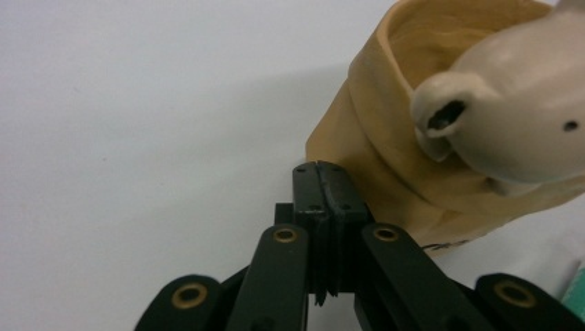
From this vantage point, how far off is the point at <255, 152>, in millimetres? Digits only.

149

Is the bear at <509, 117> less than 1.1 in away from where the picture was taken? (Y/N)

N

